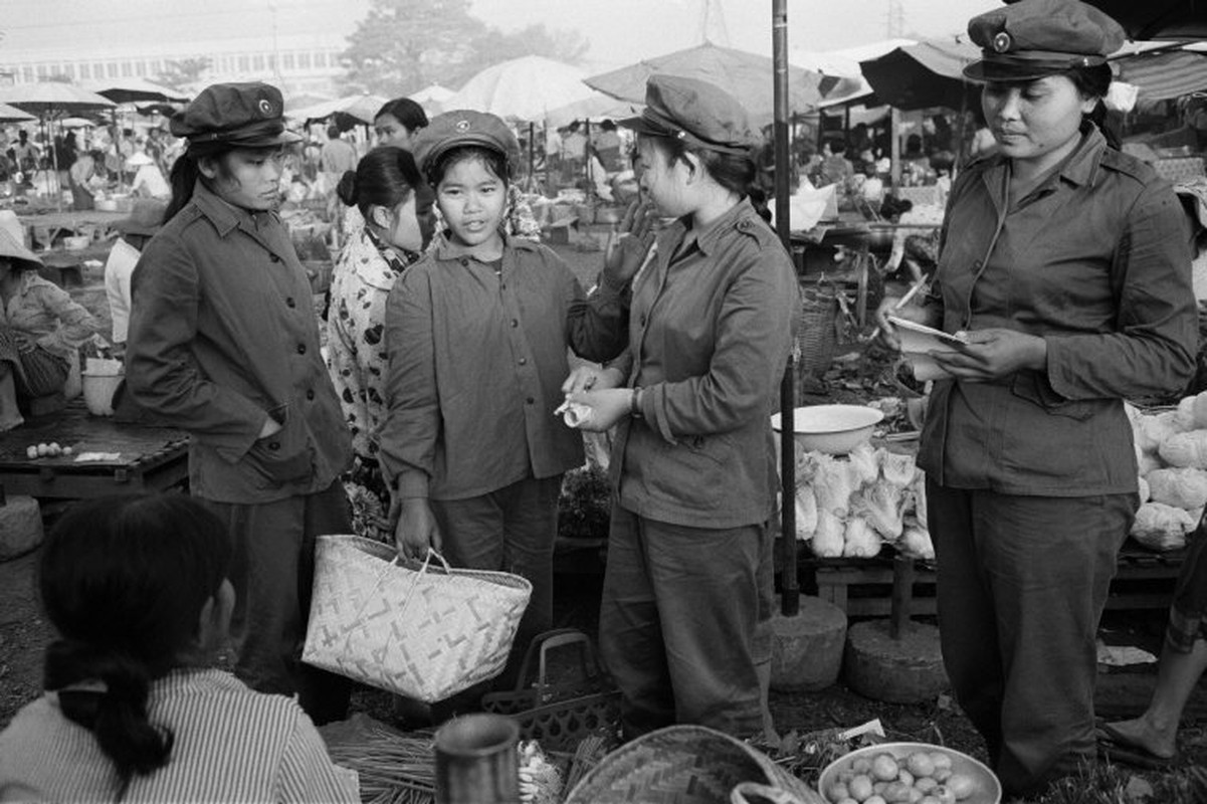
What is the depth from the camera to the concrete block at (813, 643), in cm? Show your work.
Edge pixels: (807, 595), (807, 692)
Physical size across the line of sight ~ 33.6 cm
Size in the image = 692 - 595 = 97 px
Focal length ~ 1080 px
Depth = focal length * physical size / size in the image = 1080 * 33.6 / 97 = 374.1 cm
